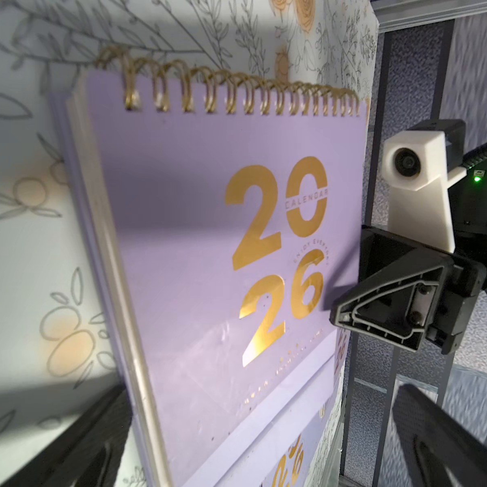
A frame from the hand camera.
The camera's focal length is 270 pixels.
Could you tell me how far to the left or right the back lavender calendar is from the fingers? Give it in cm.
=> Left by 1.5 centimeters.
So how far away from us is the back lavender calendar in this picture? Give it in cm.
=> 10.1 centimeters.
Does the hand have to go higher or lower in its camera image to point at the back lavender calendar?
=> Up.
